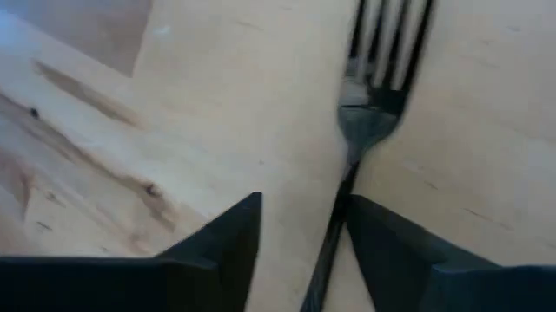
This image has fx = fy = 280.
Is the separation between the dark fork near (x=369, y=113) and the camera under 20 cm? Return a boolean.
True
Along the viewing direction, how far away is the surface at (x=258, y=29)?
Around 10.4 cm
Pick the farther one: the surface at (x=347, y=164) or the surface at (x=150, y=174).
The surface at (x=150, y=174)
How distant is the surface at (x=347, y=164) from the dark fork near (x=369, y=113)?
Around 1.8 cm
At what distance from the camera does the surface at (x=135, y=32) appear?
Around 12.5 cm
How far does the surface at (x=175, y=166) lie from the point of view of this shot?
Around 12.1 cm
